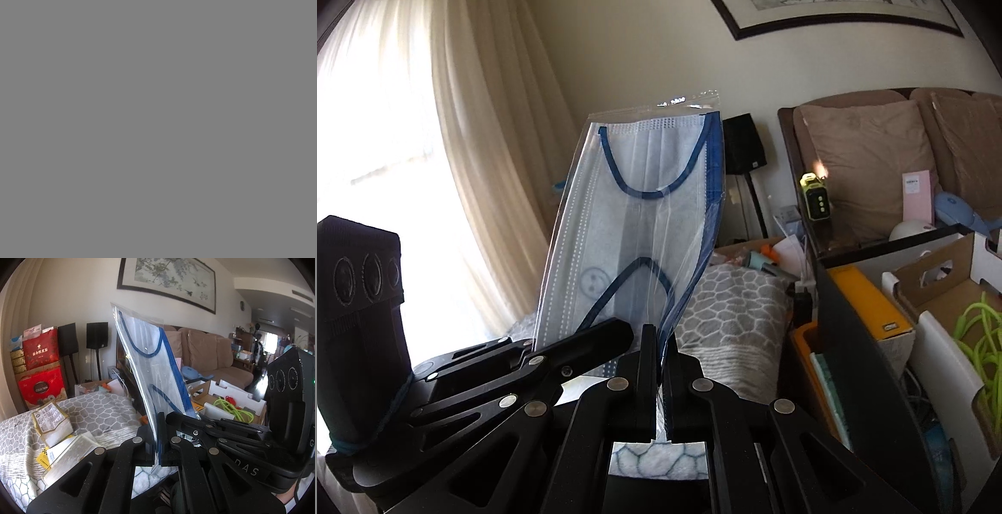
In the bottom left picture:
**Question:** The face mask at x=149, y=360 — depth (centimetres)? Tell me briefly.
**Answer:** Around 15.2 centimeters.

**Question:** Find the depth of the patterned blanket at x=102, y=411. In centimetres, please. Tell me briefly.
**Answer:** Approximately 34.3 centimeters.

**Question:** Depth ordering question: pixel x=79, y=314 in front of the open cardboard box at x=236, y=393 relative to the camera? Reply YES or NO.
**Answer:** NO

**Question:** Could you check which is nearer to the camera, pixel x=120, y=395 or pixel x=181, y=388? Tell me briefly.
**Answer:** Should be pixel x=181, y=388.

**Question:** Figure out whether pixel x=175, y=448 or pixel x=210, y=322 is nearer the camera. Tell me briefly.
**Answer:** Pixel x=175, y=448 is in front.

